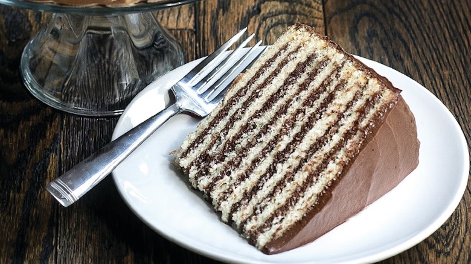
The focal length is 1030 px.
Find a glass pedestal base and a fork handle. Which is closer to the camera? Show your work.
Glass pedestal base: pixel (96, 61), depth ~ 73.4 cm
Fork handle: pixel (105, 159), depth ~ 59.2 cm
Compare the depths: 59.2 < 73.4
Closer: fork handle
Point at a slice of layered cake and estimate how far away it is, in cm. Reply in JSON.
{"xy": [300, 143], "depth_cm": 58.6}
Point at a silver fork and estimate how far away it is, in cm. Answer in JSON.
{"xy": [187, 100], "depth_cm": 65.9}
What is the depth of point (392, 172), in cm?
59.2
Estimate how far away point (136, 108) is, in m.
0.651
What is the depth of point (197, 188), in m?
0.603
